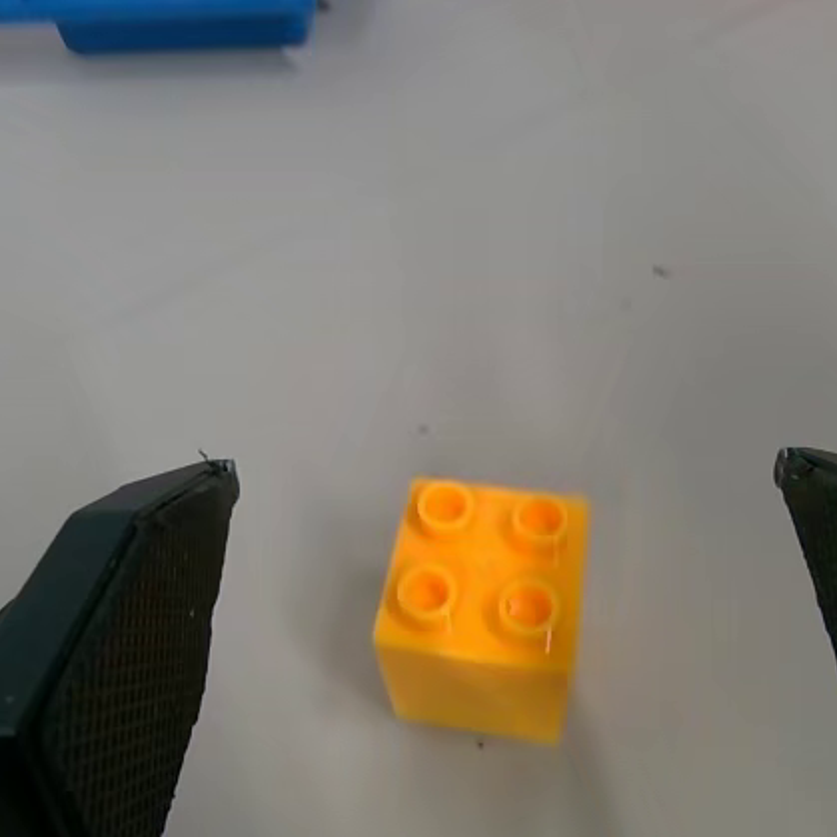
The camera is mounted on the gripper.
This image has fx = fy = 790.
- What does the orange-yellow cube measure across?
- For the orange-yellow cube, the width is 32 mm.
- How long is the orange-yellow cube in reality?
- The estimate for the length of the orange-yellow cube is 45 mm.
- Depth reading at the orange-yellow cube?
- The camera depth at the orange-yellow cube is 125 mm.
